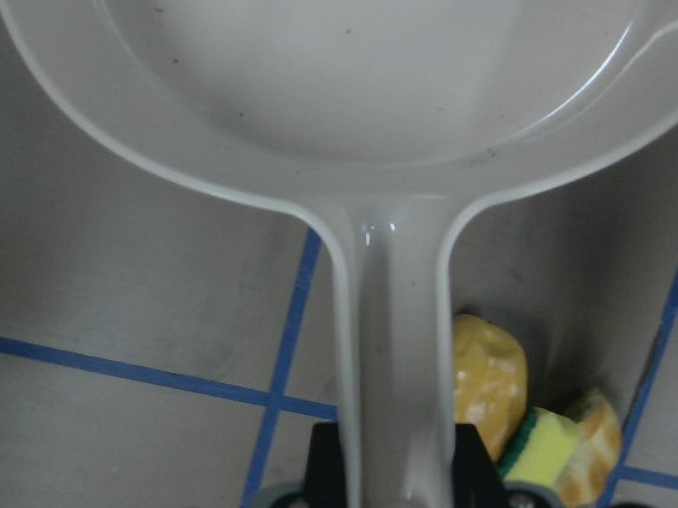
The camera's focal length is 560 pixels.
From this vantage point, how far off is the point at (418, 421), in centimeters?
14.0 centimeters.

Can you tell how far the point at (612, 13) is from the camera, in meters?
0.187 meters.

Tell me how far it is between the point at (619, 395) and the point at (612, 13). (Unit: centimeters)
26.8 centimeters.

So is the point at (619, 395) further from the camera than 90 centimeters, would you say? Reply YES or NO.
NO.

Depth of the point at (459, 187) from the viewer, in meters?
0.158 meters.

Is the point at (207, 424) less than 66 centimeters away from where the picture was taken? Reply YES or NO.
YES.

